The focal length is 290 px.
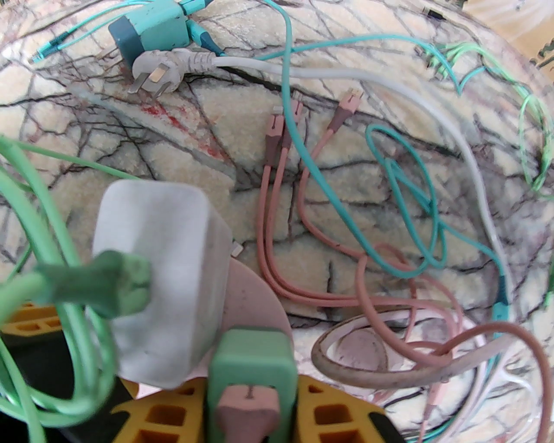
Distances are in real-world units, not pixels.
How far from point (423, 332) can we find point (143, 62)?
0.236 m

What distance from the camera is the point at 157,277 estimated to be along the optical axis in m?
0.069

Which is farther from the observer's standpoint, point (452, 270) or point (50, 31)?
point (50, 31)

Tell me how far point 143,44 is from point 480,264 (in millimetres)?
268

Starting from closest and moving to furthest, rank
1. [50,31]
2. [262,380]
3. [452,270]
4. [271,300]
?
[262,380]
[271,300]
[452,270]
[50,31]

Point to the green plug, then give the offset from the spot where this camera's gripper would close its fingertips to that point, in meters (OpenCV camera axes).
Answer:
[250,364], offset (-0.002, -0.013, -0.022)

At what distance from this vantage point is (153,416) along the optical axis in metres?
0.062

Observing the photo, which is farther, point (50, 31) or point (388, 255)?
point (50, 31)

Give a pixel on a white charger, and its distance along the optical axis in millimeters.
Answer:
[159,259], 69 millimeters

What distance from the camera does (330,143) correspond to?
0.532 ft

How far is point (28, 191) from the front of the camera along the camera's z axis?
16.0cm

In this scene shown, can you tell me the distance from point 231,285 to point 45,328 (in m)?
0.071

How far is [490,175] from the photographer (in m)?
0.160

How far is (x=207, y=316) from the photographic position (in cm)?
8.1

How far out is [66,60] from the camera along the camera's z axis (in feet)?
0.574

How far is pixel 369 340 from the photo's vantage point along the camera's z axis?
145 mm

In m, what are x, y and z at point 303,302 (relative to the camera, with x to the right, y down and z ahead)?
(0.028, 0.041, 0.149)

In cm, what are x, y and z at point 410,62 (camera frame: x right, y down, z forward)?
(12.6, -12.7, 17.3)

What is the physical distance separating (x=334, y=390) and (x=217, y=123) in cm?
14.9
